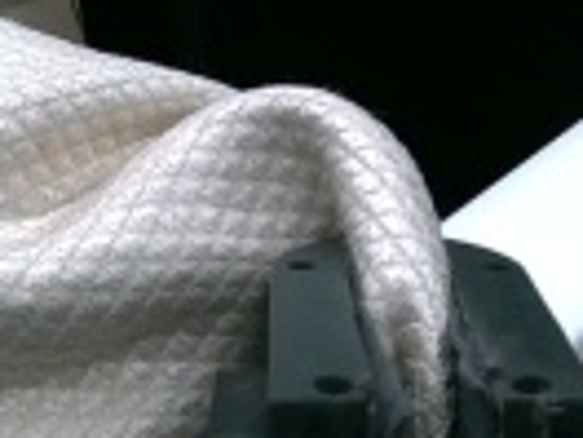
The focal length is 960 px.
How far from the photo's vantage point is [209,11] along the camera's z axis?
169.7 cm

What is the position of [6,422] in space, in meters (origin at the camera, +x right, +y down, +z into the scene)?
(-0.031, 0.022, 0.103)

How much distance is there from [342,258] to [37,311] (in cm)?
3.2

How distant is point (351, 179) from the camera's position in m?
0.101

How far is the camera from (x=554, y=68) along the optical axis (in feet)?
4.444

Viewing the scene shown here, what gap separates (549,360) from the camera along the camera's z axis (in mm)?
81

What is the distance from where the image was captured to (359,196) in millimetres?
99

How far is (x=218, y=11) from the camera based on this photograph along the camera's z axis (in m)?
1.705

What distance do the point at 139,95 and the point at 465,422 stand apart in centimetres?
6.1

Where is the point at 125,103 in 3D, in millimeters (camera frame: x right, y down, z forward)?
(-20, -14, 120)

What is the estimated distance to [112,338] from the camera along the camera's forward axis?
0.106 m

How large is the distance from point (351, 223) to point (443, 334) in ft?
0.054

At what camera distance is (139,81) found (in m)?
0.122

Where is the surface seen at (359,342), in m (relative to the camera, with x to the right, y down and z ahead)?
(0.006, 0.011, 0.084)

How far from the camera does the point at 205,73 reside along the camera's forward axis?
1725 millimetres
